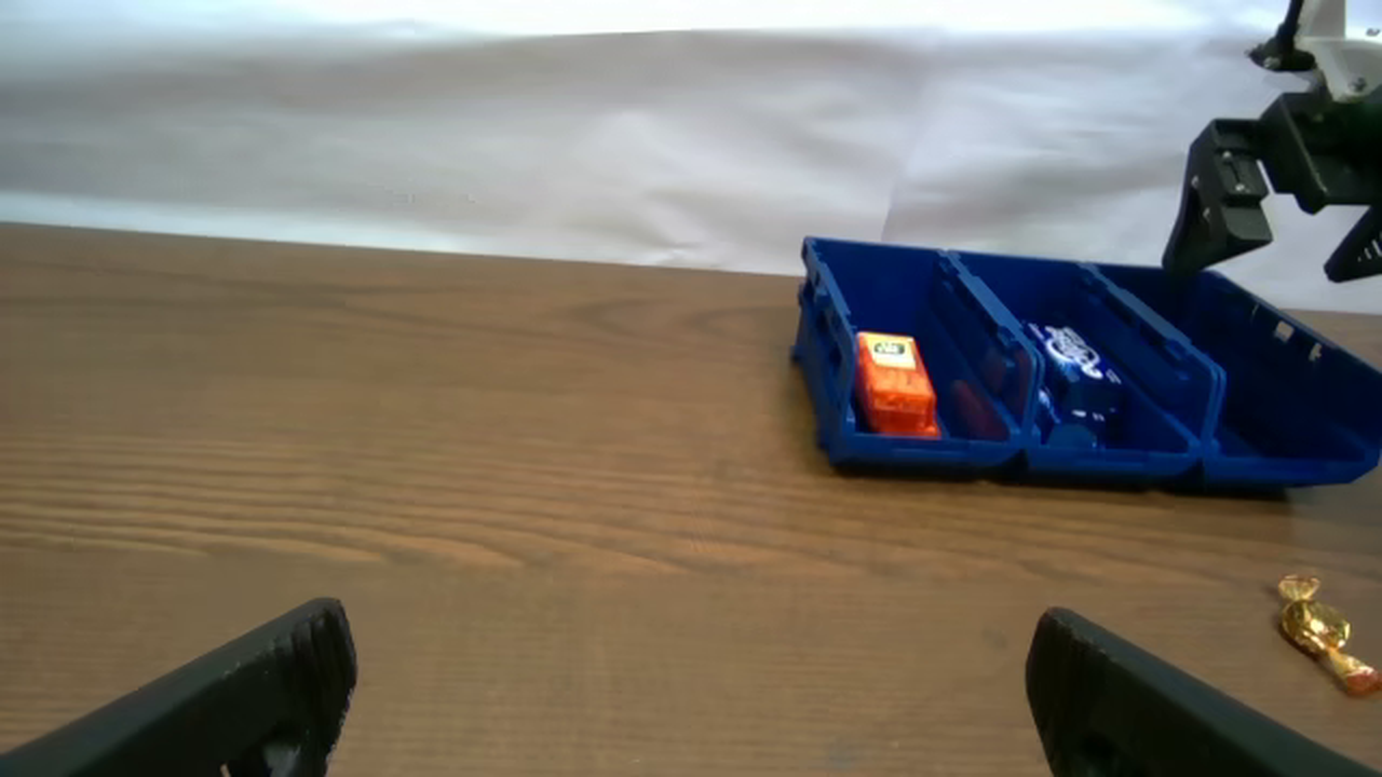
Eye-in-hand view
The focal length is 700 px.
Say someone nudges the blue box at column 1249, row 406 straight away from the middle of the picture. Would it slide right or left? right
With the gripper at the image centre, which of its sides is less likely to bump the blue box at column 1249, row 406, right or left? left
